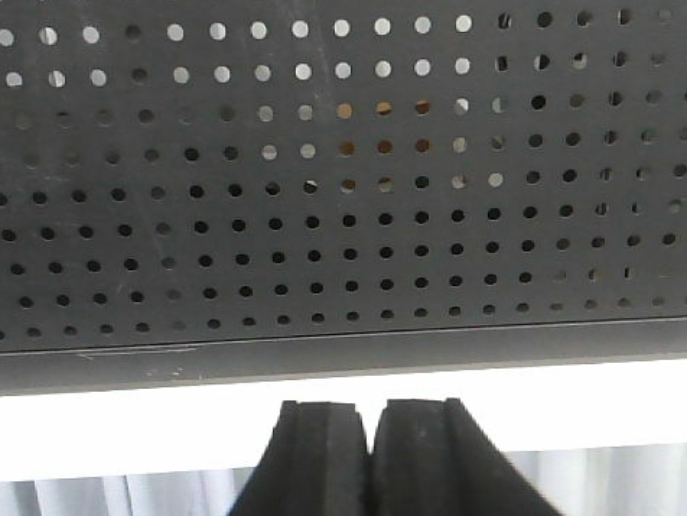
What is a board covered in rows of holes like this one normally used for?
Hanging tools or other items
Find the distance between the pegboard at (371, 155) and the camera. Answer in mm. No need to be exact.
About 303 mm
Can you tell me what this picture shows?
A dark panel with rows of round holes sits above a white horizontal strip, with two dark gripper fingers reaching up from the bottom edge.
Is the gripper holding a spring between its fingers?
No, there is no spring between the gripper's fingers.
For this image, determine the depth of the point at (247, 172). Answer in mm. No need to be exact.
About 305 mm
